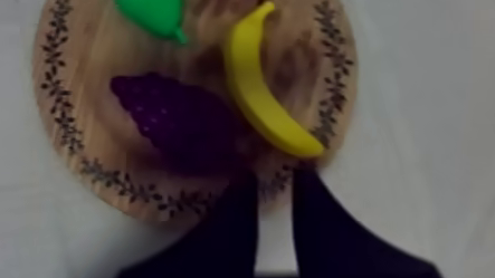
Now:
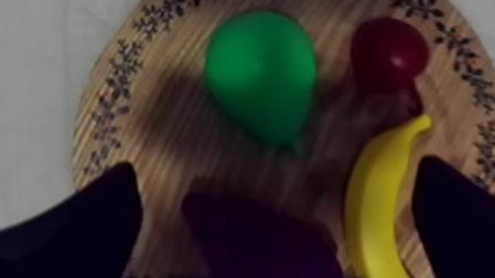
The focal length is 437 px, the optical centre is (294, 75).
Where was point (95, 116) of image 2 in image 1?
[45, 48]
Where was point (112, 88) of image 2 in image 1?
[54, 27]
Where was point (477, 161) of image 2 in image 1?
[321, 30]
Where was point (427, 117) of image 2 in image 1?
[270, 3]
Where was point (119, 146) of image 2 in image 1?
[64, 65]
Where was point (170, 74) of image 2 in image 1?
[91, 11]
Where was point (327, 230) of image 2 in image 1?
[218, 96]
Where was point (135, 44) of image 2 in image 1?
out of view
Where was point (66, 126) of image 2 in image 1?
[24, 64]
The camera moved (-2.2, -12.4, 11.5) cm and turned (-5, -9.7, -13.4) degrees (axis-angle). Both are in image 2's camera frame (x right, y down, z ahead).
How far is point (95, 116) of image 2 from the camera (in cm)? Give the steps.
Same point in image 1: (45, 48)
Lens distortion: too large to triangulate
Estimated depth: about 25.3 cm
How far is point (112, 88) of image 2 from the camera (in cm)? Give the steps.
Same point in image 1: (54, 27)
Lens distortion: too large to triangulate
Estimated depth: about 25.7 cm
